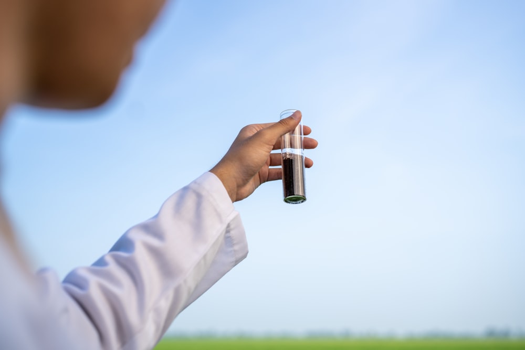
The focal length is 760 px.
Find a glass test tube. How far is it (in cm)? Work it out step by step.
Position in the image: (293, 163)
Edges: (291, 109), (295, 203)
Size in the image = sqrt((295 - 291)^2 + (203 - 109)^2) = 94 px
Real size: about 12.8 cm
Depth = focal length * real size / size in the image = 760 * 12.8 / 94 = 103.5 cm
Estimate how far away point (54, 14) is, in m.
0.426
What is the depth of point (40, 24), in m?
0.427
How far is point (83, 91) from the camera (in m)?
0.439
